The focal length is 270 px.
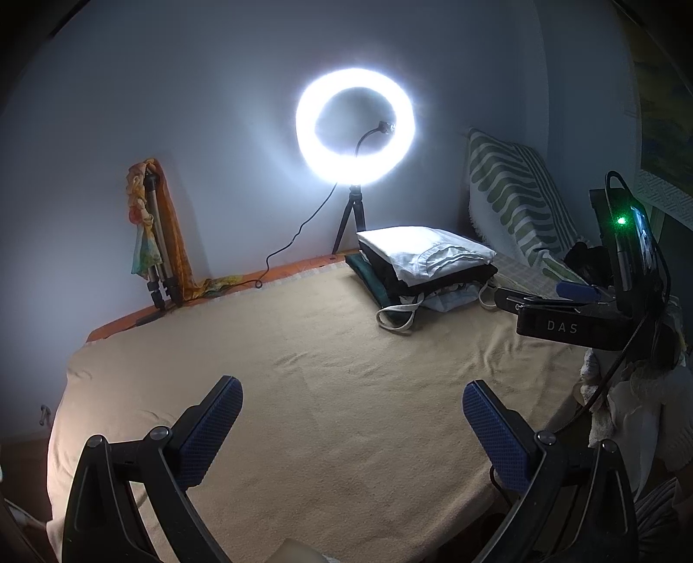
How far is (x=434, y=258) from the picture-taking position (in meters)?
0.477

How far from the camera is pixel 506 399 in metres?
0.287

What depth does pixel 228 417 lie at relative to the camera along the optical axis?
88mm

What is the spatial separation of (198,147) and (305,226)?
316 mm

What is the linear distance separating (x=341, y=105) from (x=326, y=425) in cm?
58.4

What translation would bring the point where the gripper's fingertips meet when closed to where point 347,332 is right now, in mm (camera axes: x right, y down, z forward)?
(1, 23, 290)

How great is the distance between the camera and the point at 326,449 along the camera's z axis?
0.254 metres

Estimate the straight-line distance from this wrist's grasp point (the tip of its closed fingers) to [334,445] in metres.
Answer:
0.181

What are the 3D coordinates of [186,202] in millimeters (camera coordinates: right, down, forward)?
(-338, -196, 466)

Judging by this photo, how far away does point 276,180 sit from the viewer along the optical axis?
1.778 ft

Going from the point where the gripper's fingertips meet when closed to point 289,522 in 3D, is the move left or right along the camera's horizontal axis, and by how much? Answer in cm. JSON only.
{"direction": "left", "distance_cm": 5.4}

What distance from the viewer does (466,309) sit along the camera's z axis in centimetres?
45.7

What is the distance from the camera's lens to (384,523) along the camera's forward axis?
0.180m

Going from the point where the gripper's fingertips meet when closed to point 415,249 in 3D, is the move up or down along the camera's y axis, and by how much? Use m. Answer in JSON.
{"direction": "up", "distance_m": 0.121}

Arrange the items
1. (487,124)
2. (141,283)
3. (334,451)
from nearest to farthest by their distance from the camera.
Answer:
1. (334,451)
2. (141,283)
3. (487,124)

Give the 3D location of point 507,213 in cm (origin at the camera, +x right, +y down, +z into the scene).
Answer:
(49.6, -25.7, 69.6)

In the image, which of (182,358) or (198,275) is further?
(198,275)

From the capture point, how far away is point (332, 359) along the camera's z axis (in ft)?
1.220

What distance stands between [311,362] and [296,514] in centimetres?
21.2

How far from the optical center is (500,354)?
354mm

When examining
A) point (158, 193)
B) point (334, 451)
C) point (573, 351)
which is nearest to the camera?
point (334, 451)

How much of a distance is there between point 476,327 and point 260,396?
35.1cm

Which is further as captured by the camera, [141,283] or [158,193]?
[141,283]

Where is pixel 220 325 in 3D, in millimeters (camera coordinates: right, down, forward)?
(-228, 54, 443)

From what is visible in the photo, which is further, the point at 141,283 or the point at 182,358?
the point at 141,283

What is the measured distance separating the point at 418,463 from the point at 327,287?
0.384 m

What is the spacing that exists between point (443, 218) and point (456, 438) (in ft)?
2.380
